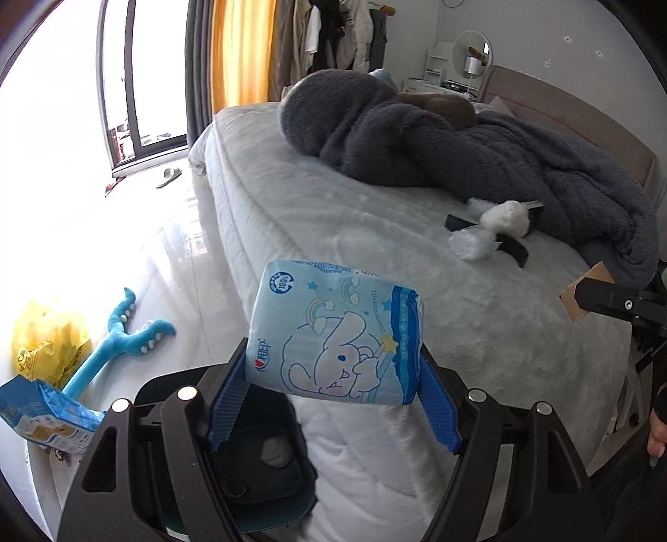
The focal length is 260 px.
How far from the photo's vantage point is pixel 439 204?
34.5 cm

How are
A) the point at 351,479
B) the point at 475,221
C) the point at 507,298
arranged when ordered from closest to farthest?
the point at 351,479 < the point at 507,298 < the point at 475,221

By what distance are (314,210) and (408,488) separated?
0.879 ft

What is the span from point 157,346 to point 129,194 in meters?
1.249

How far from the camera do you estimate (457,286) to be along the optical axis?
200 millimetres

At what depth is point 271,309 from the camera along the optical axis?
0.340 feet

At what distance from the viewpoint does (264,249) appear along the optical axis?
10.88 inches

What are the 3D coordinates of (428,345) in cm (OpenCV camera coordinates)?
(6.5, 4.6, 16.0)

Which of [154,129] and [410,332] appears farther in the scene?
[154,129]

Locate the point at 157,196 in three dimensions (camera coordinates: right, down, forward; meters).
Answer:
(-0.989, -0.451, 1.160)

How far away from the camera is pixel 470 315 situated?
176mm

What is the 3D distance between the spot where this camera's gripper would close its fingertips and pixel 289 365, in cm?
3.8

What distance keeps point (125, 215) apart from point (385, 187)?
4.553ft

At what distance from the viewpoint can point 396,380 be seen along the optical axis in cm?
9.4

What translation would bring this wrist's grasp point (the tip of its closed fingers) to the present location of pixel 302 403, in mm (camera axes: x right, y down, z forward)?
(-26, 80, 81)

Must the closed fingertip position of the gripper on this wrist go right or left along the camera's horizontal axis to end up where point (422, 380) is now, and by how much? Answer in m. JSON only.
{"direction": "right", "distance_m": 0.038}

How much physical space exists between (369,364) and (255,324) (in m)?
0.049

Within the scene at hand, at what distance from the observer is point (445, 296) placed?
7.50 inches

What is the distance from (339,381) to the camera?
0.310 feet

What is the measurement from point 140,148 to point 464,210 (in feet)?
7.632

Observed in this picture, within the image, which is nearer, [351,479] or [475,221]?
[351,479]

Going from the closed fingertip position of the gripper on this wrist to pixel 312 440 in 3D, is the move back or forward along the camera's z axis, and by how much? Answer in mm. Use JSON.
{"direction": "forward", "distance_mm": 82}

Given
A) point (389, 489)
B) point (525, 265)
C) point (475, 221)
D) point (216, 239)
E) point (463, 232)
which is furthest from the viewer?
point (216, 239)

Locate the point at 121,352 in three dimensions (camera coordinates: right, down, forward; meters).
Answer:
(-0.603, 0.220, 0.529)

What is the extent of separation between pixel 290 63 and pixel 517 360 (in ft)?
6.031

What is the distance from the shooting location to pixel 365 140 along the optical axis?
0.308 meters

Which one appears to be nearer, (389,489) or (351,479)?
(389,489)
